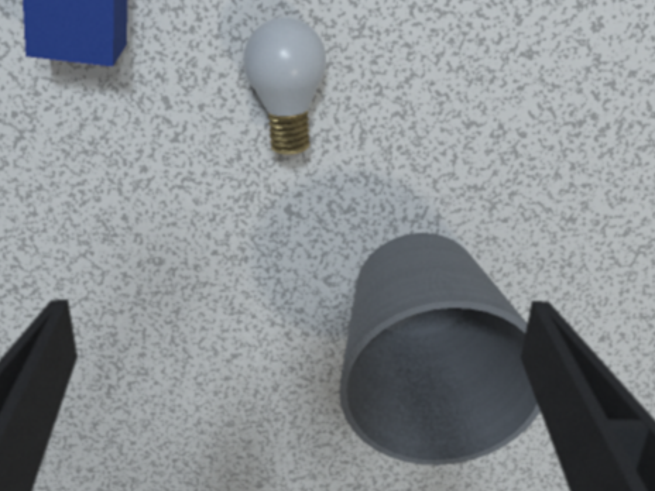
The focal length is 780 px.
How much depth separates the spot at x=613, y=7 from the cup seen at x=434, y=357?
A) 0.03m B) 0.06m
B)
In terms of distance to the camera, which is greater: the bulb seen at x=285, y=78 or the spot at x=102, y=405?
A) the bulb seen at x=285, y=78 B) the spot at x=102, y=405
B)
how far away is the spot at x=451, y=119 from the bulb seen at x=285, y=78
A) 0.36m B) 0.08m C) 0.17m
B)
